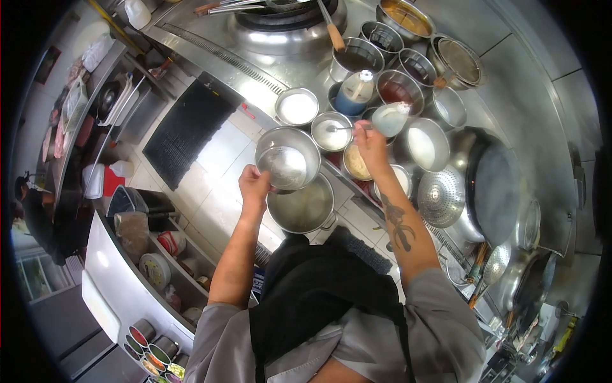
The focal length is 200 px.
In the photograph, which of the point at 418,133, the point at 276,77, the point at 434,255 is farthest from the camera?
the point at 276,77

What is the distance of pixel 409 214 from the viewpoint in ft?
1.242

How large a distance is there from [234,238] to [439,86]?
70.0 cm

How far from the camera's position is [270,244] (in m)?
1.390

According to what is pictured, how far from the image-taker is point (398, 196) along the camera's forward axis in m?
0.404

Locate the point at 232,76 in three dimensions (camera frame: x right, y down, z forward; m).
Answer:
(-0.276, -0.430, 0.579)

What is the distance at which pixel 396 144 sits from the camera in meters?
0.617

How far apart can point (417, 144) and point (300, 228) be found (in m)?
0.645

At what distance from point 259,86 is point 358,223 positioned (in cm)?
112.8

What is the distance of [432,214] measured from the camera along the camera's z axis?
66.4 cm

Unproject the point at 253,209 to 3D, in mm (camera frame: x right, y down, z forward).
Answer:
(-120, 32, 419)

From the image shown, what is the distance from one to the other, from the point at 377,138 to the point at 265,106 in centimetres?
42.5

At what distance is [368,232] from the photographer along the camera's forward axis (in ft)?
4.543

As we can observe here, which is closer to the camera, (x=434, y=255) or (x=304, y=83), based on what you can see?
(x=434, y=255)

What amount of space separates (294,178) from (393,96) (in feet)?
1.499

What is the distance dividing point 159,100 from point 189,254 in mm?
1287

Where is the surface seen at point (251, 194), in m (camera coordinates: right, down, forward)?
(-0.127, -0.001, 0.426)

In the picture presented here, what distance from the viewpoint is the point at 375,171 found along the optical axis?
1.388 feet

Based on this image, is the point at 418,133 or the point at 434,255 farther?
the point at 418,133

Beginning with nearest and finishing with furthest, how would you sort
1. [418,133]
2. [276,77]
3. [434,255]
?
1. [434,255]
2. [418,133]
3. [276,77]

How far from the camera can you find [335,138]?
57.3cm

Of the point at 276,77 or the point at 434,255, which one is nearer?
the point at 434,255

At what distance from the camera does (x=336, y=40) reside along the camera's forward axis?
1.288 ft
